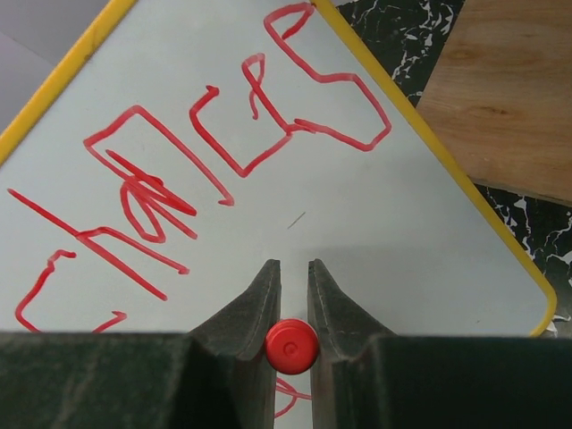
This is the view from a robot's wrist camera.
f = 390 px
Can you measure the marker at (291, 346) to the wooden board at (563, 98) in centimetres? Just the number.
30.2

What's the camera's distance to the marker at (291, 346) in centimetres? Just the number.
8.8

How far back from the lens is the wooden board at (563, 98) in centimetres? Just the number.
27.8

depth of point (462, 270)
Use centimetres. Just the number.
20.4

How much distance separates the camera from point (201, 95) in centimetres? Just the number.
15.1

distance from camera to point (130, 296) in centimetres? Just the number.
18.1

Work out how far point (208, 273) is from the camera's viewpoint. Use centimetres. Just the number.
18.2

